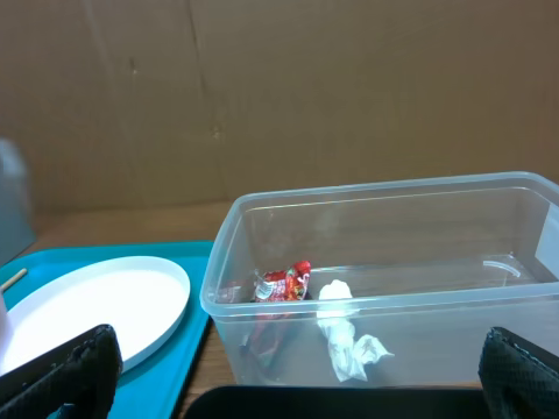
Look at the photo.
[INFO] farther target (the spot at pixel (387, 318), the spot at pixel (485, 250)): the spot at pixel (485, 250)
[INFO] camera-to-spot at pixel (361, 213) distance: 41 cm
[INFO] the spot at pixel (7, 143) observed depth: 64 cm
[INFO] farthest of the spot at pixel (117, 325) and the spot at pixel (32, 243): the spot at pixel (32, 243)
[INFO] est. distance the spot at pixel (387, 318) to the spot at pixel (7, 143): 67 cm
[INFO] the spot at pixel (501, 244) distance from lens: 42 cm
